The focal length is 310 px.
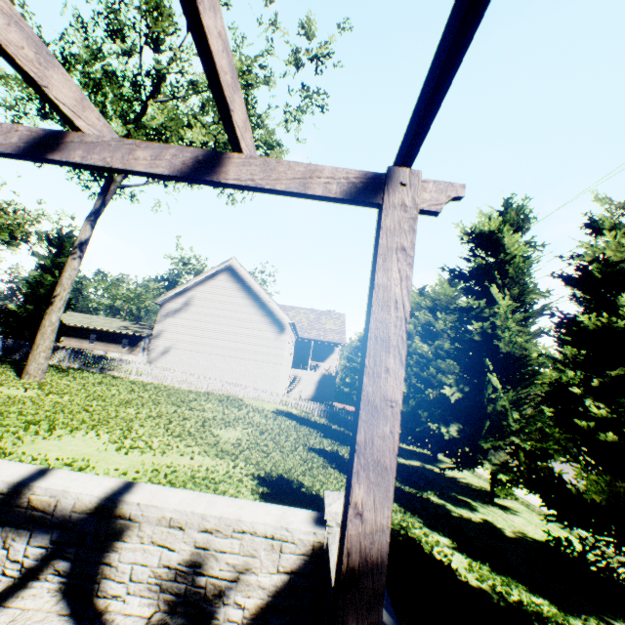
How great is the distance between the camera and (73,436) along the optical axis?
288 inches

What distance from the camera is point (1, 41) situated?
44.4 inches

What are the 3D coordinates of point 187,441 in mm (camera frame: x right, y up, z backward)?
(-3551, -3662, -8844)

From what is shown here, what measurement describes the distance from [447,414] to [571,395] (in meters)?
4.77

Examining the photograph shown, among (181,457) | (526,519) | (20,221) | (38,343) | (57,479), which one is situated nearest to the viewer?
(57,479)

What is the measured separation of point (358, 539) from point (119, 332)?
54.9 metres

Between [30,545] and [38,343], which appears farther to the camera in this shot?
[38,343]

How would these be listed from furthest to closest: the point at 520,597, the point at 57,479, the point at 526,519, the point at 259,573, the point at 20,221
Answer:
the point at 20,221, the point at 526,519, the point at 520,597, the point at 57,479, the point at 259,573

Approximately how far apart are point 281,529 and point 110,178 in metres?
18.8

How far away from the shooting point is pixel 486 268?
1257 cm

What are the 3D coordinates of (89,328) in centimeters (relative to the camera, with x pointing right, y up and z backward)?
(-3394, -245, -4753)

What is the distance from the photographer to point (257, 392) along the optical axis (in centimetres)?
2134

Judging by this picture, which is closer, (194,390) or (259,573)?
(259,573)

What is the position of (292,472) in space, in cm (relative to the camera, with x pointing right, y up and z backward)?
(-56, -447, -875)

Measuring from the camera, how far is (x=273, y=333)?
24.2 m

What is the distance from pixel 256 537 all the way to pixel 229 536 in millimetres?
225

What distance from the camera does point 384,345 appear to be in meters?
1.29

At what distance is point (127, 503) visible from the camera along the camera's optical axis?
8.83 ft

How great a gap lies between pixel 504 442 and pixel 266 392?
14.3 meters

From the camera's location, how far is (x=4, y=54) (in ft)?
3.83

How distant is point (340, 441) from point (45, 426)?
10.9 m

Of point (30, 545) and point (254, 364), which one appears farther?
point (254, 364)

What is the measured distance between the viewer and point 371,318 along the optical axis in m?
1.31
